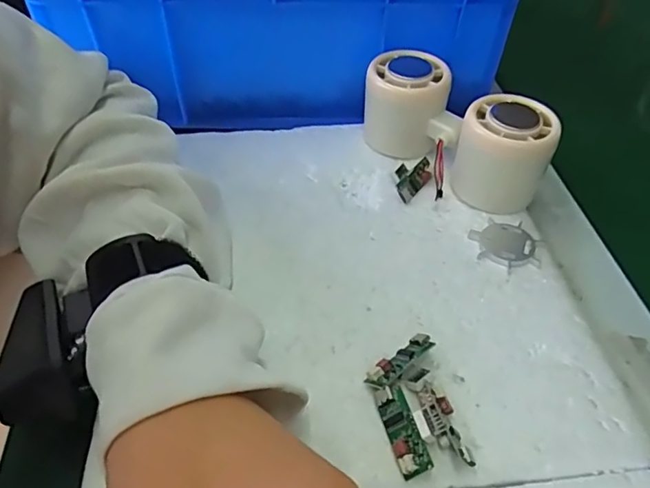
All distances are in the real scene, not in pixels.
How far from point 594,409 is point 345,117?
259 mm

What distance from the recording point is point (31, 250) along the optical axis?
28.7 cm

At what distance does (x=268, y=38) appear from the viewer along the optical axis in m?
0.376

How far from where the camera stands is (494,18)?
1.203ft

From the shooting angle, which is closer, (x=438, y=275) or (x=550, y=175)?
(x=438, y=275)

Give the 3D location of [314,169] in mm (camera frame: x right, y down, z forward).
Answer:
(-7, -51, 378)

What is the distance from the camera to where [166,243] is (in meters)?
0.246

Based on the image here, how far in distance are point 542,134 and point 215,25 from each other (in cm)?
22.3

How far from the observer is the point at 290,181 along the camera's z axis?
0.369m

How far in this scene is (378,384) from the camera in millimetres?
255

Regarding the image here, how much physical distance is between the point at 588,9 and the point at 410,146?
654 mm

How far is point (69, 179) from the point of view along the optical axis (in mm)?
273

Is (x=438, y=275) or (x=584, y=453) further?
(x=438, y=275)

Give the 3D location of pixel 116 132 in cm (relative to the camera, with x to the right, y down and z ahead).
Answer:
(-11.1, -5.9, 29.4)

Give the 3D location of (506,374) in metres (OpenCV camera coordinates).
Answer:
(0.089, 0.064, 0.270)

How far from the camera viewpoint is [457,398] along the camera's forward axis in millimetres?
259

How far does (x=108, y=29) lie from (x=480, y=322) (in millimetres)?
306

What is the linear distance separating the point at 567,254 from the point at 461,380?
0.415 feet

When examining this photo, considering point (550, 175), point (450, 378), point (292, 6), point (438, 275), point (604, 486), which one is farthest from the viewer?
point (550, 175)

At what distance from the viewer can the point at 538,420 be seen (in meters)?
0.252

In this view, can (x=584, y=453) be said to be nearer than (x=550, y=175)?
Yes

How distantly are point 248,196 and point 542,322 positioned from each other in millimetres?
189

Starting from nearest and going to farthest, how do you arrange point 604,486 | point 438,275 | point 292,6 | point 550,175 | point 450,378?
point 604,486 → point 450,378 → point 438,275 → point 292,6 → point 550,175
